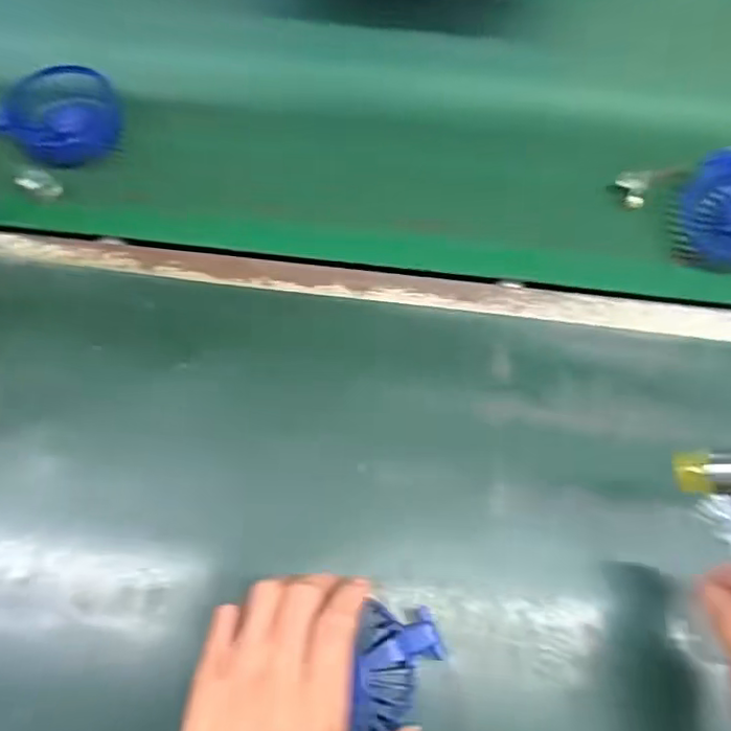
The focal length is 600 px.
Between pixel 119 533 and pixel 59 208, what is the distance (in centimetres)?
41.7

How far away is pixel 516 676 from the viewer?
0.362 meters

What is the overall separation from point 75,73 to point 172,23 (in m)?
0.232

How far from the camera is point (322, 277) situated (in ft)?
1.562

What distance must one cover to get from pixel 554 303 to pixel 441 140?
42.9cm

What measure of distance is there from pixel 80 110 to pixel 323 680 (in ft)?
1.566

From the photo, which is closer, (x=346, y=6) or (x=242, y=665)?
(x=242, y=665)

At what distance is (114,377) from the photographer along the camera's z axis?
0.421 metres

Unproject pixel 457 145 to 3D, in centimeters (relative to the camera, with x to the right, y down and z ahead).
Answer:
(12.0, -29.1, 81.6)

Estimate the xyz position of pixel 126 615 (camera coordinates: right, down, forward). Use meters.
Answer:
(-0.147, 0.153, 0.356)

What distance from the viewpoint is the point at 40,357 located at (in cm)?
41.2

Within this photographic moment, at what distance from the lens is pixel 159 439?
0.412 metres

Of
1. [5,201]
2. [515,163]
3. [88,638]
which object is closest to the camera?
[88,638]

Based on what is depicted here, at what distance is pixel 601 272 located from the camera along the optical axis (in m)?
0.845

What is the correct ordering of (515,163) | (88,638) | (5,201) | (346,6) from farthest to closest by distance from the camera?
(515,163) → (346,6) → (5,201) → (88,638)

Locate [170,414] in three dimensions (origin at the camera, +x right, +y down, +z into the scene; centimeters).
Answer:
(-13.9, 3.5, 42.0)

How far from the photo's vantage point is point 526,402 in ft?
1.451

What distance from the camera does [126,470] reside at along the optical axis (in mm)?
398

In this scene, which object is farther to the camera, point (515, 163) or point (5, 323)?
point (515, 163)

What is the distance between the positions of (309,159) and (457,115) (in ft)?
0.659

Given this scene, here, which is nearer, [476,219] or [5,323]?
[5,323]

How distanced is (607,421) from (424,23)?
55.8 centimetres

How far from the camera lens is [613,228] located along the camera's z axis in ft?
2.704
